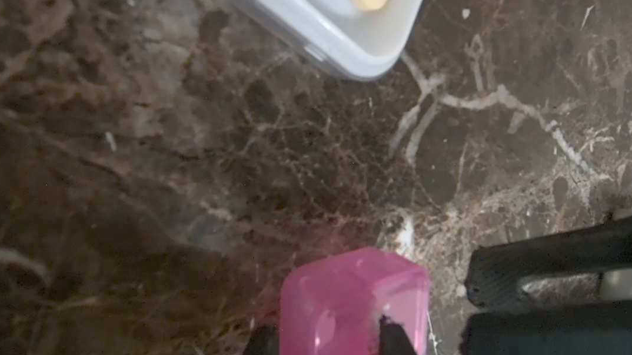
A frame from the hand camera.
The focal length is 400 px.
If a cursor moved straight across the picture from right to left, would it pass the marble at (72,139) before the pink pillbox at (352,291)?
No.
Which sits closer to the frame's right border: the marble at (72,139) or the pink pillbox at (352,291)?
The pink pillbox.
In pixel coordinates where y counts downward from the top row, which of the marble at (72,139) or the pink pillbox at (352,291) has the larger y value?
The pink pillbox.
